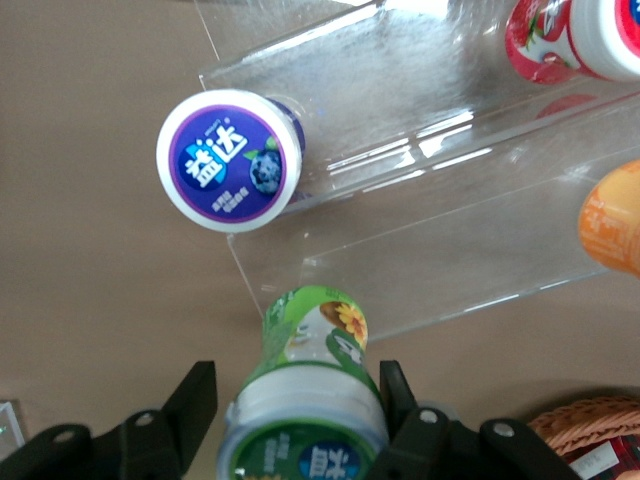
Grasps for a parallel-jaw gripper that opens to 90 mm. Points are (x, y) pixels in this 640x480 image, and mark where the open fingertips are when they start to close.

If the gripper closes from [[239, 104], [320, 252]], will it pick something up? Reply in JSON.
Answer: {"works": false, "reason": "finger_hits_object"}

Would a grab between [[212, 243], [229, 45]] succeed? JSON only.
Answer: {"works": true}

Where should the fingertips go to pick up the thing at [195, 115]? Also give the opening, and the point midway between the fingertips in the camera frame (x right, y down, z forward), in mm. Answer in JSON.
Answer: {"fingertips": [[205, 73], [279, 232]], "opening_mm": 78, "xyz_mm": [-36, -38, 176]}

